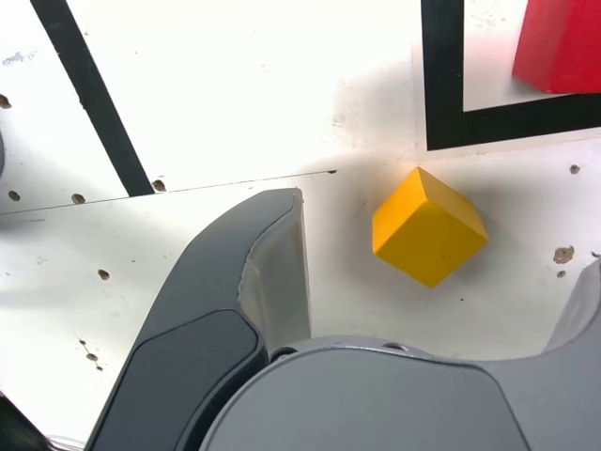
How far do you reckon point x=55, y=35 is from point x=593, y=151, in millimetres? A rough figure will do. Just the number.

286

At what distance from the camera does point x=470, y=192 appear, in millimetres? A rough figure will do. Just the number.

204

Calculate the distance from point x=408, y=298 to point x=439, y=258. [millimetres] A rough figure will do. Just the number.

75

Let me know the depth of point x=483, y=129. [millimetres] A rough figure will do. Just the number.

186

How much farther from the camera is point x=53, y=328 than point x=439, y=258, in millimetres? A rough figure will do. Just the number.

151

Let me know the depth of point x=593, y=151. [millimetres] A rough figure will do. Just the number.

183

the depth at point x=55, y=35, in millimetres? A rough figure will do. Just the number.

194

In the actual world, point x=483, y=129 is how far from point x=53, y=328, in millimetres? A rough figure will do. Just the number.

381

